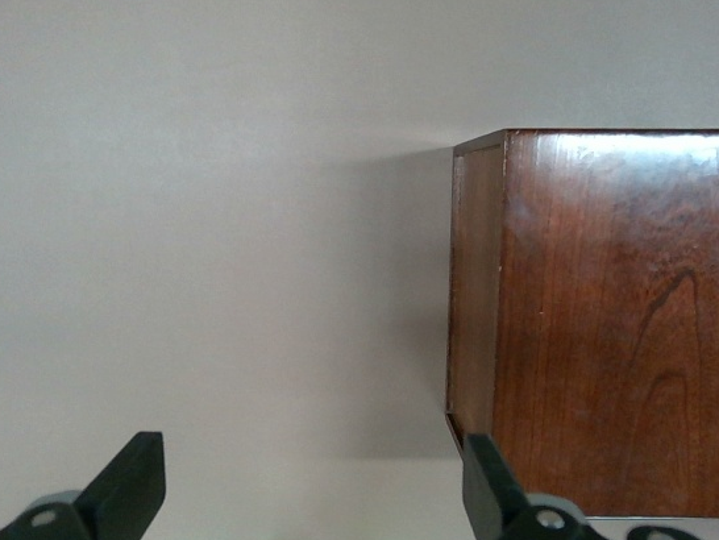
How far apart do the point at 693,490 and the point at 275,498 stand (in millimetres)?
484

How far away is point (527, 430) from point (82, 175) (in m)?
0.575

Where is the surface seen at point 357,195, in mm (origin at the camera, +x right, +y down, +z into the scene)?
(-3, -91, 624)

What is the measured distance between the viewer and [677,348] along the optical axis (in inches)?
17.30

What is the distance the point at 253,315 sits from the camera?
646mm

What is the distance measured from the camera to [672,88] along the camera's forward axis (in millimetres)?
609

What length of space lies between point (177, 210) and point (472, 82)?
1.272 feet

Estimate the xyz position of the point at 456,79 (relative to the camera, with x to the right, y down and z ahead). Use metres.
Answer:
(0.114, -0.224, 0.602)

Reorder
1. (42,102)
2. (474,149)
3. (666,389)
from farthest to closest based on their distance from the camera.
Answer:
(42,102) → (474,149) → (666,389)

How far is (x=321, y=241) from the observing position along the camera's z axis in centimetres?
63.2

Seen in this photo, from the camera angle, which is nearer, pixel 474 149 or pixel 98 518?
pixel 98 518

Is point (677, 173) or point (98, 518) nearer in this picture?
point (98, 518)

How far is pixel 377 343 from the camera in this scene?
655mm

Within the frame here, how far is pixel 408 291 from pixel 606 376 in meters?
0.260

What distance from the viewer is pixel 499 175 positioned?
42.5 centimetres

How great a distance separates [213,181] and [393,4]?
29.5cm

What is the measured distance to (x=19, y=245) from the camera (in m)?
0.627

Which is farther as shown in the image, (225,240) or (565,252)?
(225,240)

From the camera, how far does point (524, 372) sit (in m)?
0.441

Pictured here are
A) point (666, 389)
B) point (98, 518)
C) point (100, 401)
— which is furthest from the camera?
point (100, 401)

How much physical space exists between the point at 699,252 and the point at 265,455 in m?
0.546

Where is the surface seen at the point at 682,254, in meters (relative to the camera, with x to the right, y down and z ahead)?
(0.267, -0.013, 0.426)

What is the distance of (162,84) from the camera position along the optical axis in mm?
598
